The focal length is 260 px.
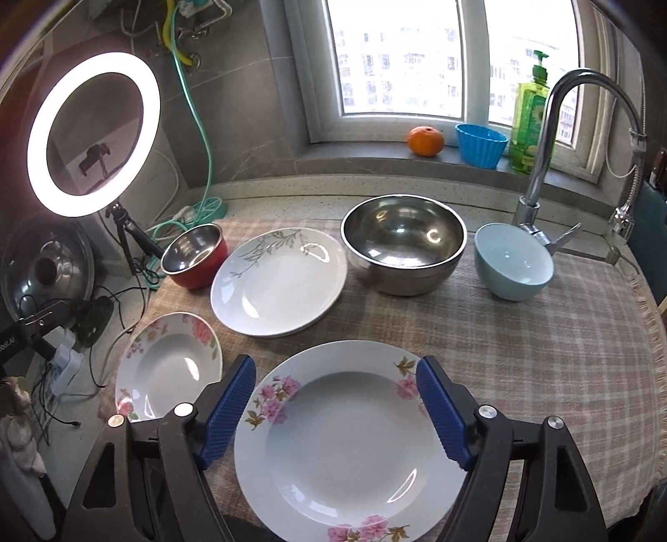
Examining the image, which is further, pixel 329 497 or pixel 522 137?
pixel 522 137

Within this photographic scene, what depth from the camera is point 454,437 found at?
6.6 centimetres

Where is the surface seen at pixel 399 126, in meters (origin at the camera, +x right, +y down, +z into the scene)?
(0.145, -0.371, 0.489)

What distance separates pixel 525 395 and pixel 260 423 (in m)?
0.267

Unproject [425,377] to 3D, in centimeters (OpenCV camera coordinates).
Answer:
(3.7, 3.6, 9.8)

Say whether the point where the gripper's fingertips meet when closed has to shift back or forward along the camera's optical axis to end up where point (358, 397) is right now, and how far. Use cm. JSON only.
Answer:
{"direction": "forward", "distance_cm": 9.1}

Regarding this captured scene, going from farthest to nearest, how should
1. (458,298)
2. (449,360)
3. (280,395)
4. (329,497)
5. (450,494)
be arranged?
(458,298), (449,360), (280,395), (329,497), (450,494)

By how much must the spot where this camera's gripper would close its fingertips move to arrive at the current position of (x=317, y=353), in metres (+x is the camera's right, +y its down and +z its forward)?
(-0.018, 0.024, 0.111)

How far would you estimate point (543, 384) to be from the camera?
0.655ft

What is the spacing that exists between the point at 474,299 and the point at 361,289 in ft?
0.465

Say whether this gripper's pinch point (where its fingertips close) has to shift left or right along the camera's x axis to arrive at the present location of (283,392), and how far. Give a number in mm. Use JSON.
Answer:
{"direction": "left", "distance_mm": 49}

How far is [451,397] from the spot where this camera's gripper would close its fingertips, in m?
0.065

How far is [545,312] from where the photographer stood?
0.252m

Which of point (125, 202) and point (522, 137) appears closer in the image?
point (522, 137)

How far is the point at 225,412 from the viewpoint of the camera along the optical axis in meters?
0.075

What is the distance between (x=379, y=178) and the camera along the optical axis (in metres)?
0.480

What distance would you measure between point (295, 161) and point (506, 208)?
1.522 ft

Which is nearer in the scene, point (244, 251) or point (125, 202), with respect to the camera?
point (244, 251)

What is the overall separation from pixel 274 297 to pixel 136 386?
0.758 feet

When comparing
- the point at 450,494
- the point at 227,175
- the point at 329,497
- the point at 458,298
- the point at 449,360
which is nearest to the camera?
the point at 450,494

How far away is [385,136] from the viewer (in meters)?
0.512

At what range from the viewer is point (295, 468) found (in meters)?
0.186

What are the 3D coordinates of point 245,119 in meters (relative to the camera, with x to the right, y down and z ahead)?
(-0.193, -0.365, 0.439)

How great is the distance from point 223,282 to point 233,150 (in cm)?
37.5

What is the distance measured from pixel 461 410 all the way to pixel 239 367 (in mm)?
83

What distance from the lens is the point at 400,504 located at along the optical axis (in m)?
0.146

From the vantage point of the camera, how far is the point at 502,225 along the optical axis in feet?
0.918
